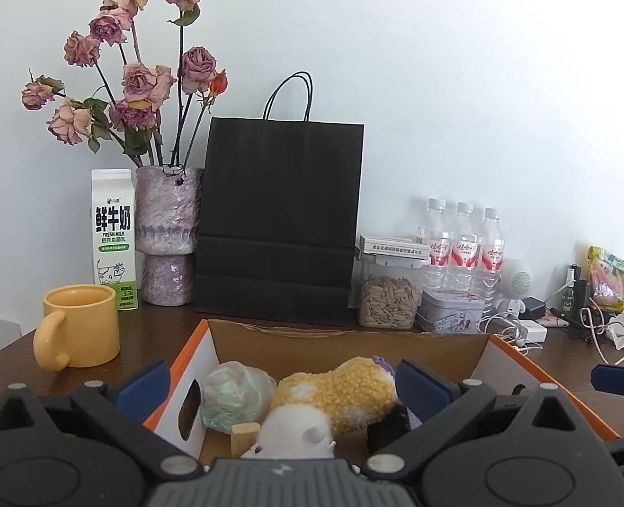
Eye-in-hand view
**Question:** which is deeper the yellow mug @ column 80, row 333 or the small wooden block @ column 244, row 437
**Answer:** the yellow mug

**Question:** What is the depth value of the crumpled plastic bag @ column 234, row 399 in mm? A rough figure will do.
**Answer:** 252 mm

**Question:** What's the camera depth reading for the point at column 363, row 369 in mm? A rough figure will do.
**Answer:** 259 mm

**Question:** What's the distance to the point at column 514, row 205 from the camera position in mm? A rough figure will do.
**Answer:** 664 mm

